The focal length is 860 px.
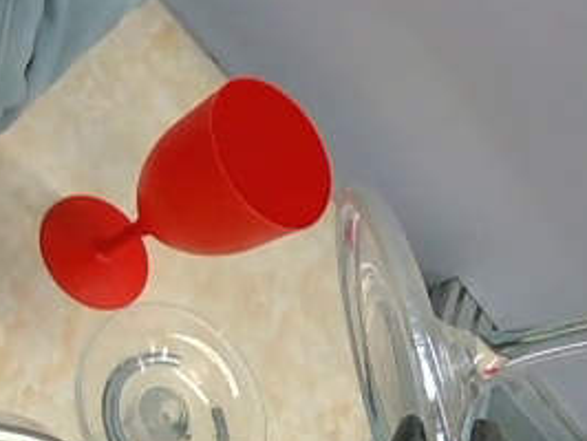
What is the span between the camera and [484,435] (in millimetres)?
128

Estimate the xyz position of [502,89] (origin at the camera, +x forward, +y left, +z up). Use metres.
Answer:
(0.712, -0.173, 0.109)

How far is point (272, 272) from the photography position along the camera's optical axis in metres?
0.681

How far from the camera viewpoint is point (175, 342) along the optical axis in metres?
0.587

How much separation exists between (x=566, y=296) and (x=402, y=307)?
73.4 cm

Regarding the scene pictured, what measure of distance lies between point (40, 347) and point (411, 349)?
0.422 m

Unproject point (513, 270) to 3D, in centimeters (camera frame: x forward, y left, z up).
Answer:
(82.7, -21.5, -4.8)

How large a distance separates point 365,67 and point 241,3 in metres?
0.112

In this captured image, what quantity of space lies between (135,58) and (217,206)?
0.253 meters

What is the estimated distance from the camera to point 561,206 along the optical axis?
76.1 cm

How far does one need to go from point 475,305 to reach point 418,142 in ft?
0.647

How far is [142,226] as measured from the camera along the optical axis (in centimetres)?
51.6

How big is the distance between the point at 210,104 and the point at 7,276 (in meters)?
0.169

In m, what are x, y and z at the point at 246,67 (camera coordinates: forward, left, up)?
(0.783, 0.037, 0.130)

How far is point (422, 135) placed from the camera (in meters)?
0.770

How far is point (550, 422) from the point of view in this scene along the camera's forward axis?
0.899 m

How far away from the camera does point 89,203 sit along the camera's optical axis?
0.582 meters

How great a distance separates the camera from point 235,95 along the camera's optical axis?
1.521ft
